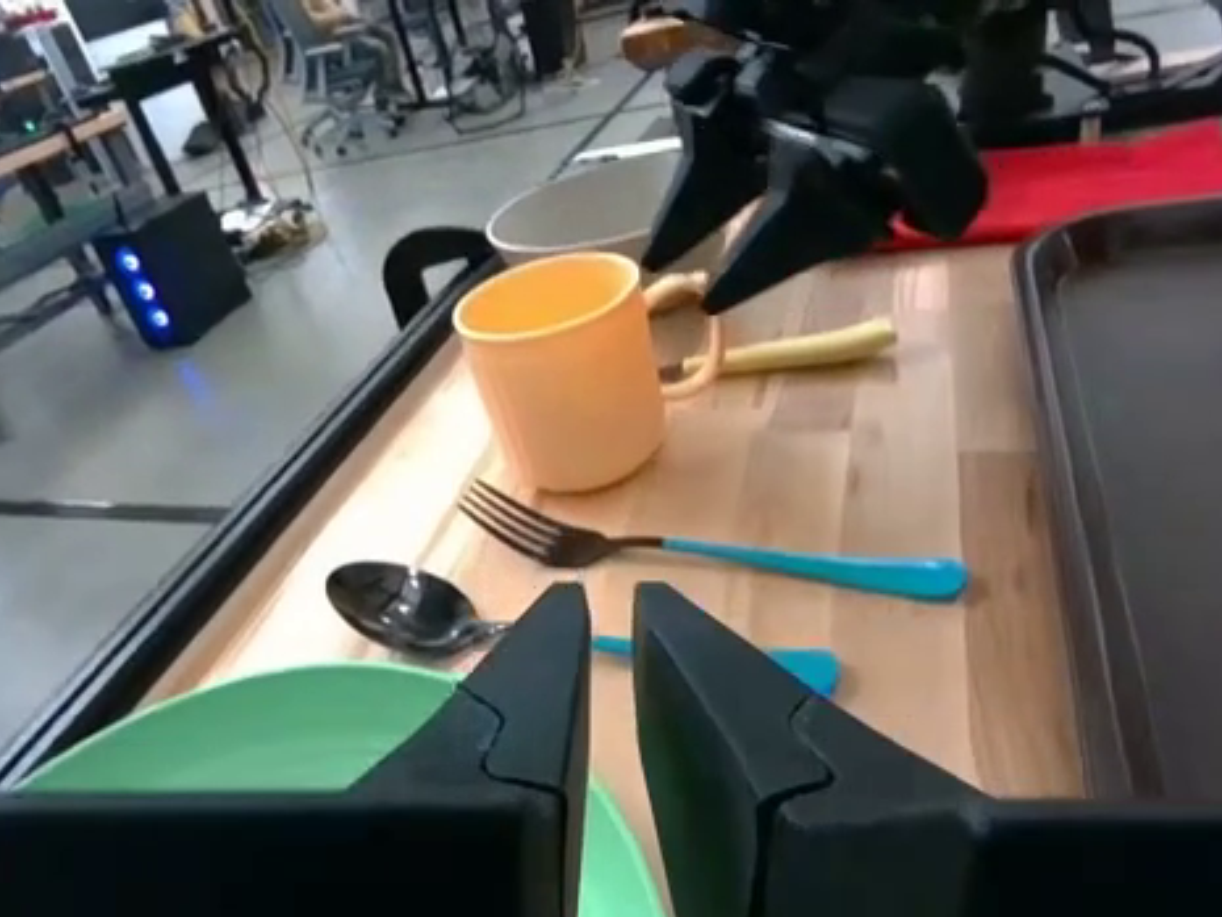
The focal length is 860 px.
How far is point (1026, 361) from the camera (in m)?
0.358
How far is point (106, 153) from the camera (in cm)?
359.9
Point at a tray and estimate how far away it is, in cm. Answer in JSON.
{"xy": [1199, 303], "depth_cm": 39.3}
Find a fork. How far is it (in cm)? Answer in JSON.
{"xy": [931, 579], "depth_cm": 29.4}
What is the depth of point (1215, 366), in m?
0.353
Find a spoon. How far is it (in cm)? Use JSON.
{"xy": [411, 613], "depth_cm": 33.2}
